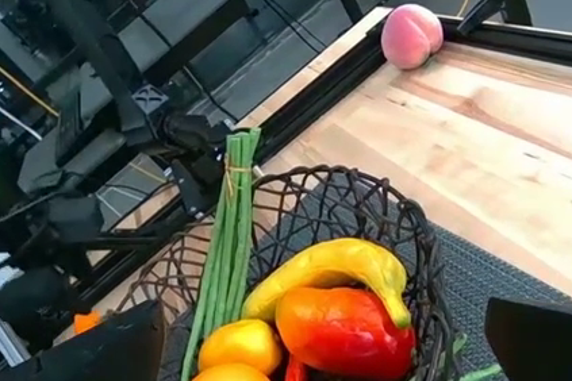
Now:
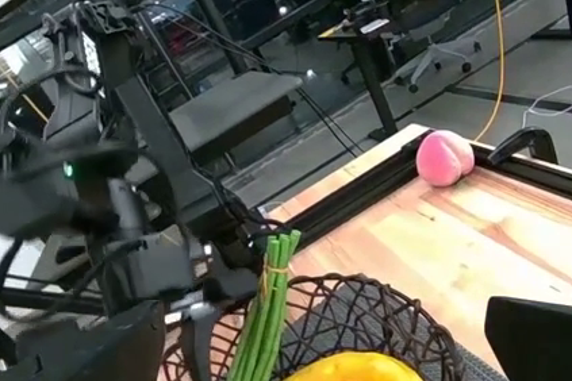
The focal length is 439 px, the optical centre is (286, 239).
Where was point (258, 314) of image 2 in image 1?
[226, 218]
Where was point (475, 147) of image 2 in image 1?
[443, 20]
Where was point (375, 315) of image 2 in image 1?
[346, 204]
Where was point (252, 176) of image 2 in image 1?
[222, 97]
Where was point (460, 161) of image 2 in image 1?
[428, 36]
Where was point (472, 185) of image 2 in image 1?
[442, 63]
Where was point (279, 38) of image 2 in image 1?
out of view
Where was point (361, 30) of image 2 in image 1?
out of view
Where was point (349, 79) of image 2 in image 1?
out of view
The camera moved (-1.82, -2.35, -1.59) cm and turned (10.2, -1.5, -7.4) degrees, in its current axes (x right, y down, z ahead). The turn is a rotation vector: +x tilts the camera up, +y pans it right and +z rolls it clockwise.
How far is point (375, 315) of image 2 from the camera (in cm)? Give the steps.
In image 1: (346, 204)
Lens distortion: small
Without the rotation = (346, 204) rotated by (-10.2, 1.5, 7.4) degrees = (357, 291)
Parallax in y = 291 − 315 = -24 px
Pixels from centre = 291 − 239 = 52 px
Depth = (focal length × move down − pixels from centre × move ahead) / parallax = (439 × (-2.35) − 52 × (-1.59)) / (-24) = (-1031.65 − (-82.68)) / (-24) = -948.97 / (-24) = 39.5 cm
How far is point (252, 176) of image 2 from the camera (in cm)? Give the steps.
In image 1: (222, 97)
Lens distortion: small
Without the rotation = (222, 97) rotated by (-10.2, 1.5, 7.4) degrees = (249, 174)
Parallax in x = 249 − 252 = -3 px, too small to triangulate
Depth by eye ≈ 366.2 cm
